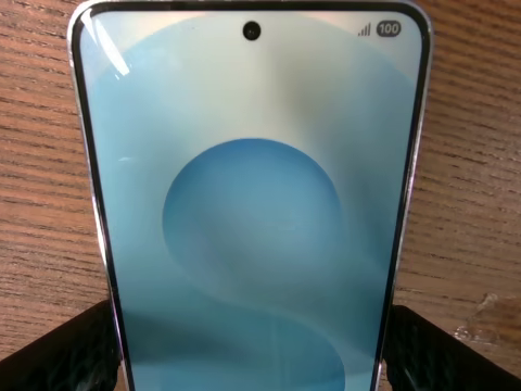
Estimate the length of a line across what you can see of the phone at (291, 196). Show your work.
Physical size ≈ 6.8 cm
Endpoints: (93, 196), (408, 196)
Size in pixels = 408 - 93 = 315 px
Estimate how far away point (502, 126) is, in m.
0.084
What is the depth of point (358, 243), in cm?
7.9
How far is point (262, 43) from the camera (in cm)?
6.5
